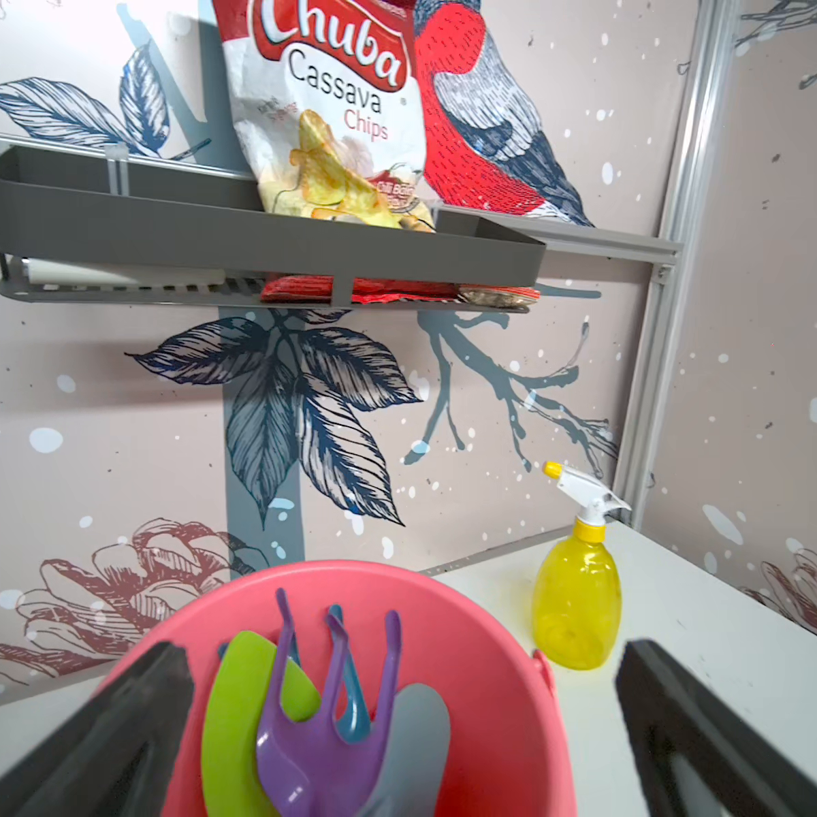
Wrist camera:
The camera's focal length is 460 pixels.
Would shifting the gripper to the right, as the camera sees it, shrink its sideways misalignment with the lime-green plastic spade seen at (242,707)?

no

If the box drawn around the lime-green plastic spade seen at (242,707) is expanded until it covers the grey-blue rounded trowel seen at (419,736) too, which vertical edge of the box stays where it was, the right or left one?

left

